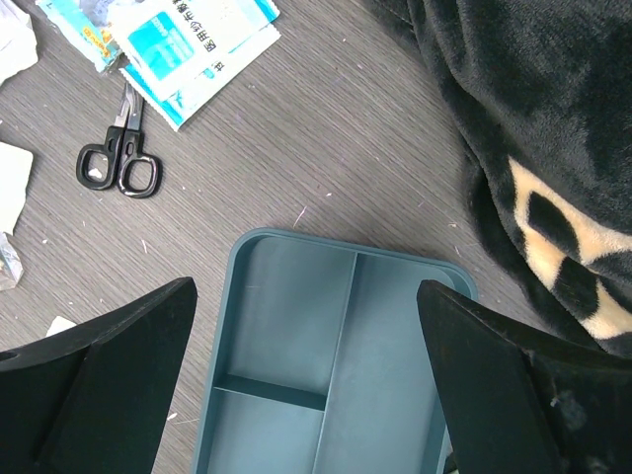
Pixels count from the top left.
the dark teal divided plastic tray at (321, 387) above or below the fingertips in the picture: below
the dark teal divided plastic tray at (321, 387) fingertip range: 146 mm
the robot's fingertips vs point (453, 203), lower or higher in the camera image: lower
